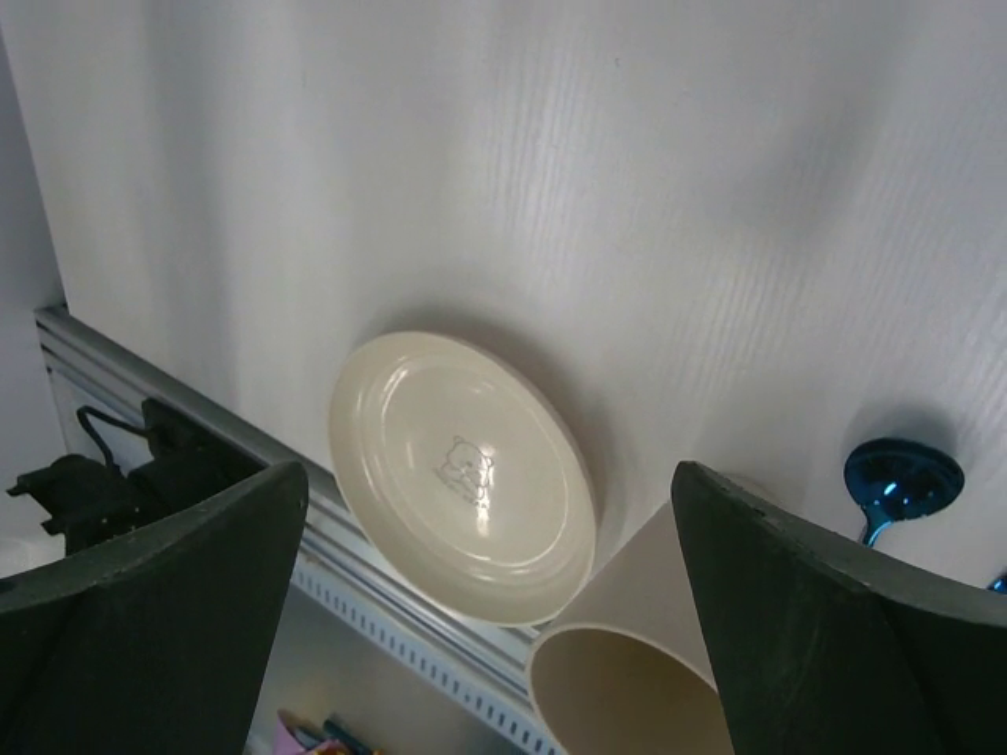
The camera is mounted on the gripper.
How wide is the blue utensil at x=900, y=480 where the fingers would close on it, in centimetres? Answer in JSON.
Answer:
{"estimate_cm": 4.0}
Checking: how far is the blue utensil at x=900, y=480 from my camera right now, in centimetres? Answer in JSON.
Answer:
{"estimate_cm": 23.3}
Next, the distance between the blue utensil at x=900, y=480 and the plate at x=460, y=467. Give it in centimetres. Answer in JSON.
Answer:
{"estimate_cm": 24.1}
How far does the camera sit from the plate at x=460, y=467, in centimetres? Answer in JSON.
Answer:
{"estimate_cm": 39.3}
